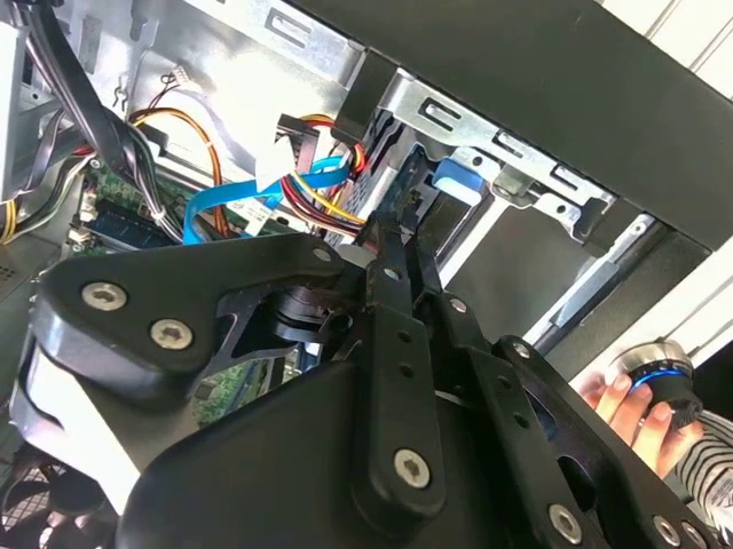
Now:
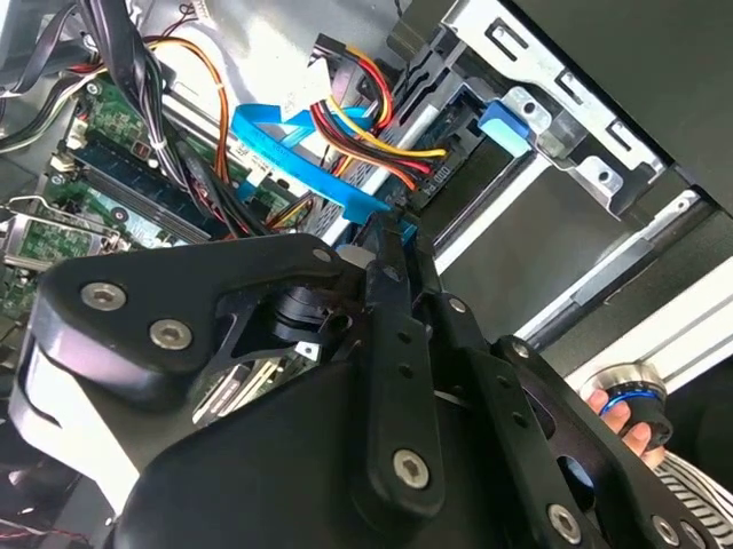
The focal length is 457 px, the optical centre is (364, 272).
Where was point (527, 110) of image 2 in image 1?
[476, 163]
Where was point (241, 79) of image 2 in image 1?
[227, 132]
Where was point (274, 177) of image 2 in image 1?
[273, 217]
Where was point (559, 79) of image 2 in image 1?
[496, 139]
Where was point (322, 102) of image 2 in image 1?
[289, 176]
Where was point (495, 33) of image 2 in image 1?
[428, 110]
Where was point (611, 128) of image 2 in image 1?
[554, 173]
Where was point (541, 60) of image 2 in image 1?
[475, 126]
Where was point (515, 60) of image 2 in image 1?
[451, 129]
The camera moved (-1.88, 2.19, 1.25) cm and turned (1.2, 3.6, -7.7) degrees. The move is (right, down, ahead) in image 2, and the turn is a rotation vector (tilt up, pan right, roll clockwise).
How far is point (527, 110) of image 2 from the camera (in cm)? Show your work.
In image 1: (476, 163)
Lens distortion: small
With the camera's turn undone = (476, 163) rotated by (-1.2, -3.6, 7.7) degrees = (458, 188)
Shift in y = 188 - 110 = 78 px
Pixels from centre = 188 - 272 = -84 px
Depth = (focal length * move down - pixels from centre * move ahead) / shift = (457 * 2.19 - (-84) * 1.25) / 78 = (1000.83 - (-105)) / 78 = 1105.83 / 78 = 14.2 cm
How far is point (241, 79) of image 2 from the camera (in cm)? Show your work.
In image 1: (227, 132)
Lens distortion: small
With the camera's turn undone = (227, 132) rotated by (-1.2, -3.6, 7.7) degrees = (216, 121)
Shift in y = 121 - 79 = 42 px
Pixels from centre = 121 - 272 = -151 px
Depth = (focal length * move down - pixels from centre * move ahead) / shift = (457 * 2.19 - (-151) * 1.25) / 42 = (1000.83 - (-188.75)) / 42 = 1189.58 / 42 = 28.3 cm
